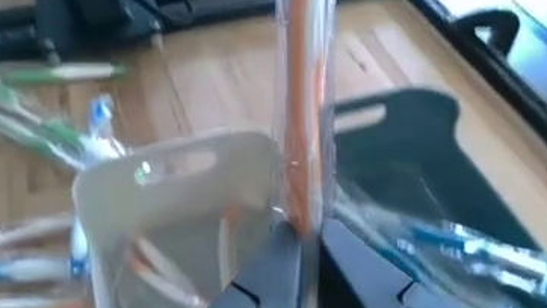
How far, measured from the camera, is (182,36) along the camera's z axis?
1.753 feet

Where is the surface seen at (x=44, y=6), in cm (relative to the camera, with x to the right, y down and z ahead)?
(-23.9, -15.4, 50.4)

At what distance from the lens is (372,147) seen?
1.306 ft

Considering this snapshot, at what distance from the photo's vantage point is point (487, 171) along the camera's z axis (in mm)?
428

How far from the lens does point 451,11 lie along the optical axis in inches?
21.76

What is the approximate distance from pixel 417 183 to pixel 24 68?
39.0cm

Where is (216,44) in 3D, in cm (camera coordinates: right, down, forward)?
(-6.1, -11.9, 52.9)

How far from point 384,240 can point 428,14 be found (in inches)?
13.09

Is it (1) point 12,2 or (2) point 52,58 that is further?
(1) point 12,2

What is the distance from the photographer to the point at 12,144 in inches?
16.70

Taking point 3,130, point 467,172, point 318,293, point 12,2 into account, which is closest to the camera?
point 318,293

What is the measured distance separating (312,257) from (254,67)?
1.415 feet

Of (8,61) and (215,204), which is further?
(8,61)

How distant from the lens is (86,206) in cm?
31.3

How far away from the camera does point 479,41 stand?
528mm

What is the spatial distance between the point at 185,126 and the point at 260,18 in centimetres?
18.7

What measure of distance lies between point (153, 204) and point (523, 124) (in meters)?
0.35

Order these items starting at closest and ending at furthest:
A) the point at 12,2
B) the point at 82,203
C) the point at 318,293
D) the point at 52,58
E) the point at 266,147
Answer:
1. the point at 318,293
2. the point at 82,203
3. the point at 266,147
4. the point at 52,58
5. the point at 12,2

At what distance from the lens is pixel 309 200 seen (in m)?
0.10

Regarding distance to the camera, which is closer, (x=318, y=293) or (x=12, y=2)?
(x=318, y=293)

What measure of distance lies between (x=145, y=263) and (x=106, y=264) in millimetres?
27

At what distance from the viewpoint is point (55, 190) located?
0.39 meters

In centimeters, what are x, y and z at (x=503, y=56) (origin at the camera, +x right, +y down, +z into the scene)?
(24.2, -10.2, 51.6)
